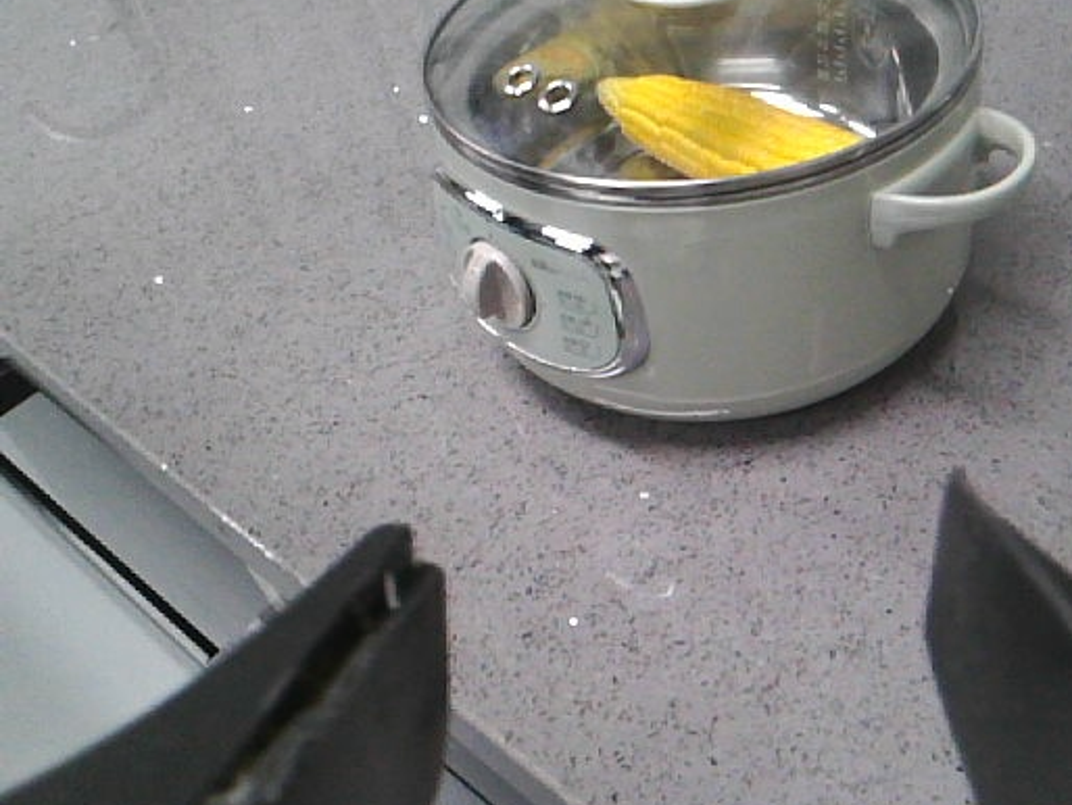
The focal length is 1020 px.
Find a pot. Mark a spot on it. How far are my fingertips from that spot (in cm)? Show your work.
Where the fingertips would meet: pixel (687, 591), depth ≈ 11.7 cm
Pot: pixel (660, 293), depth ≈ 37.9 cm
Forward = object depth − fingertip depth = 37.9 − 11.7 = 26.2 cm
Right of the fingertips ≈ -0.3 cm
Down from the fingertips ≈ -3.8 cm
Total distance = √(forward² + right² + down²) = √(26.2² + (-0.3)² + (-3.8)²) = 26.5 cm
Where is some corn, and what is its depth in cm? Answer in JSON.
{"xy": [705, 130], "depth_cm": 47.5}
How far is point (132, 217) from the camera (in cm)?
63.2
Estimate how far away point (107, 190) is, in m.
0.657
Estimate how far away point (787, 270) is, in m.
0.378
